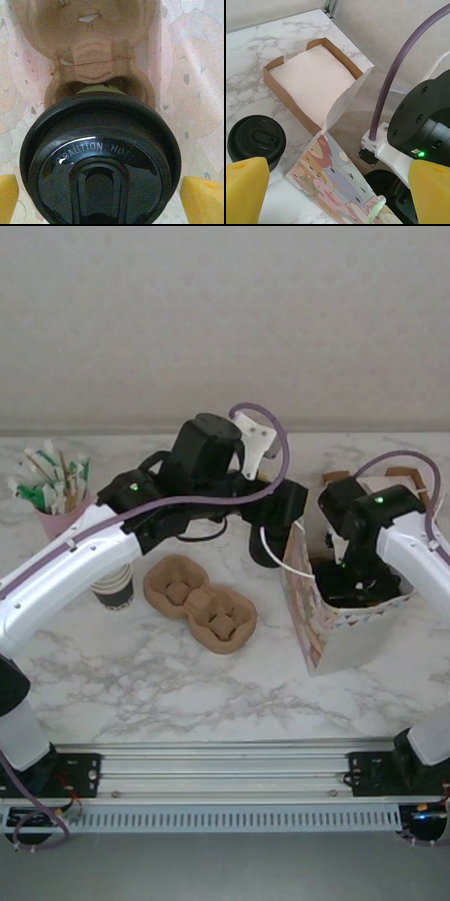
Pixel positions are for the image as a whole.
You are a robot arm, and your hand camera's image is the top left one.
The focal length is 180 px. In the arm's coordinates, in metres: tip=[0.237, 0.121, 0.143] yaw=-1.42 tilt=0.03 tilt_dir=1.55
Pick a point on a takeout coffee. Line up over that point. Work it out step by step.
Takeout coffee: pixel (99, 154)
Where the gripper would land: (99, 184)
Gap right in the image ≈ 0.000 m
Gap up in the image ≈ 0.029 m
Image right, in the arm's axes = (cos(yaw), sin(yaw)) = (cos(-1.42), sin(-1.42)) = (0.150, -0.989)
Image up, in the arm's axes = (-sin(yaw), cos(yaw)) = (0.989, 0.150)
Move = gap right × image right + gap up × image up = 0.000 × (0.150, -0.989) + 0.029 × (0.989, 0.150) = (0.029, 0.004) m
New position = tip + move = (0.237, 0.121) + (0.029, 0.004) = (0.266, 0.125) m
Distance to move = √(0.029² + 0.004²) = 0.029 m
Lined up before moving (within 0.02 m)? 0.029 ≥ 0.02, so no
